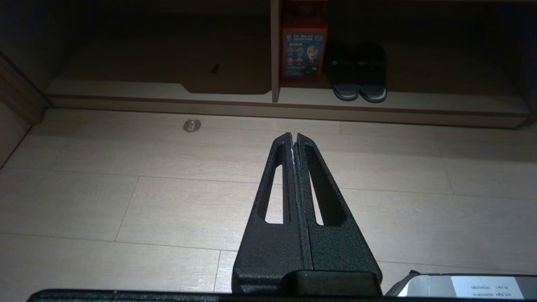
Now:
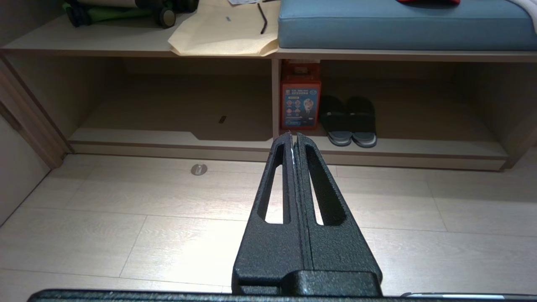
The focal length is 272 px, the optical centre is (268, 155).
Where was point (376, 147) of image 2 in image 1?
[385, 102]
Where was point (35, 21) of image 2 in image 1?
out of view
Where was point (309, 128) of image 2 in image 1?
[313, 79]
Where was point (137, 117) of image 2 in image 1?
[120, 66]
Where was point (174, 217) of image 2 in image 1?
[167, 178]
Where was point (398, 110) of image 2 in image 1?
[413, 59]
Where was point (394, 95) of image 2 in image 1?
[410, 40]
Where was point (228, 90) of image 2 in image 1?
[221, 33]
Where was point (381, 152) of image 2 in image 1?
[390, 108]
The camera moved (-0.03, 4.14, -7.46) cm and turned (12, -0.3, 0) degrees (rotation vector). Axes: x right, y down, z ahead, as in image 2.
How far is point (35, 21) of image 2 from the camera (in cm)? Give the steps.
In image 1: out of view, so can't triangulate
Depth by eye ≈ 89.8 cm
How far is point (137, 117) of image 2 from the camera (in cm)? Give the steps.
In image 1: (120, 66)
Lens distortion: small
Without the rotation = (120, 66) rotated by (-12, 0.3, 0) degrees = (128, 126)
Disparity in x = 128 − 137 = -9 px, too small to triangulate
Depth by eye ≈ 111.8 cm
